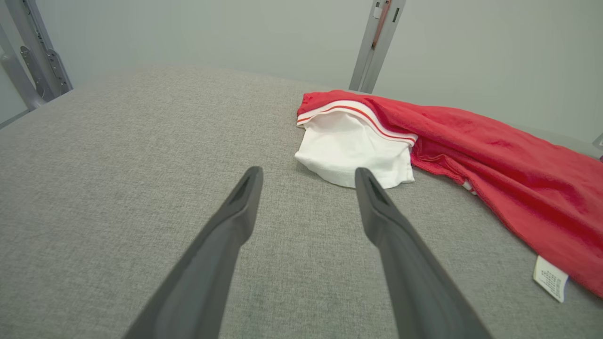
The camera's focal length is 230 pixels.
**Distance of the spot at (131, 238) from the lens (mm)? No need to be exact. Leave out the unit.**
160

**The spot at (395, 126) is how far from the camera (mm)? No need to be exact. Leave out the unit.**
256

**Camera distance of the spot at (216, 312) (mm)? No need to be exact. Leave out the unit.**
64

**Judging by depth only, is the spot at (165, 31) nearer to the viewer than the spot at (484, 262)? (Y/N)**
N.

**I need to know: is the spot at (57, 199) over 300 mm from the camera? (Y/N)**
N.

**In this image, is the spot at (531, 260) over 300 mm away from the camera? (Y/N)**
N.

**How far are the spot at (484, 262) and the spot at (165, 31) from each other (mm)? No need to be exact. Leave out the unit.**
874

